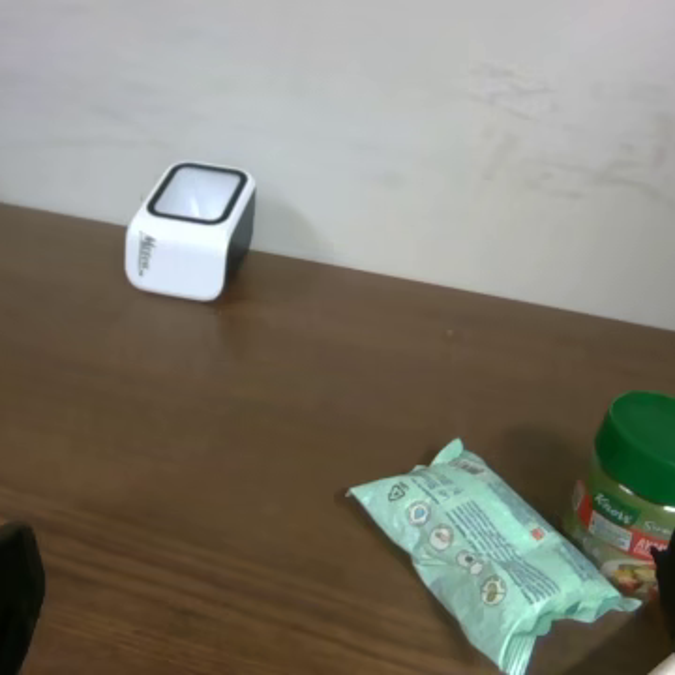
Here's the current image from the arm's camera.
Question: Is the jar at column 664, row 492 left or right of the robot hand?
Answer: Right

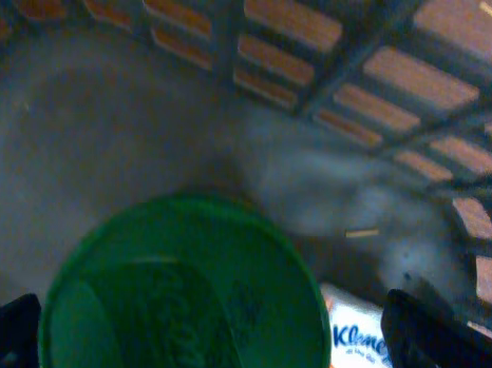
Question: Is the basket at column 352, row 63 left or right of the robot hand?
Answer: Right

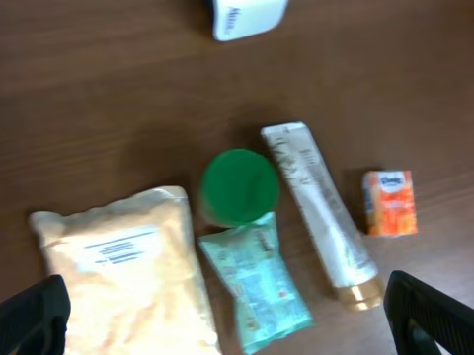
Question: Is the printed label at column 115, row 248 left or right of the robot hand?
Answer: Left

